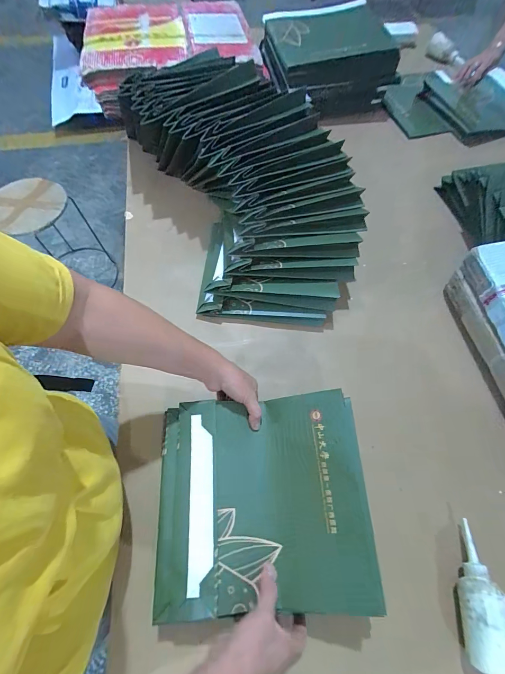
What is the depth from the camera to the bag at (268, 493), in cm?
43.5
